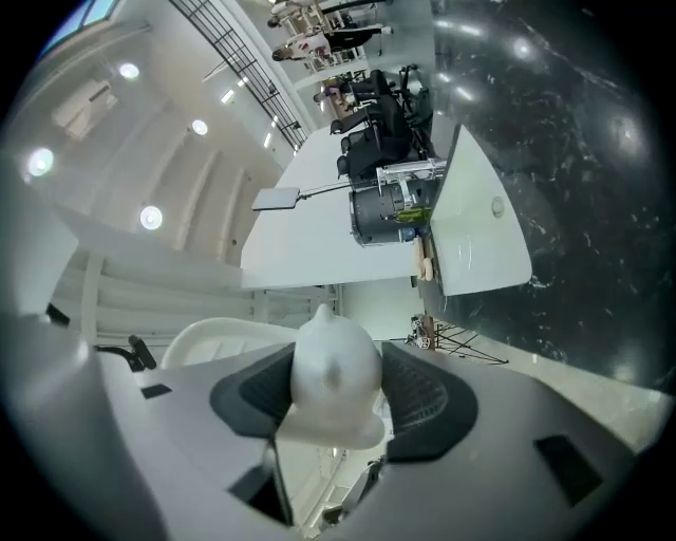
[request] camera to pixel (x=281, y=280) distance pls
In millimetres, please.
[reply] It's roughly 1597 millimetres from the lens.
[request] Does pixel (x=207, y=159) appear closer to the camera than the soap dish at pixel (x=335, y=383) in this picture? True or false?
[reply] False
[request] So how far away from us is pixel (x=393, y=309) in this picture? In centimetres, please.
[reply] I'd say 460.7 centimetres.
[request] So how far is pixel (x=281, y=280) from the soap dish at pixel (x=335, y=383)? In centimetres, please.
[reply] It comes to 162.9 centimetres.
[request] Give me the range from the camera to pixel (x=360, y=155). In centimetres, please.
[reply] 161.4 centimetres from the camera.
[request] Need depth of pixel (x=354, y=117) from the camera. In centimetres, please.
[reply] 153.6 centimetres from the camera.
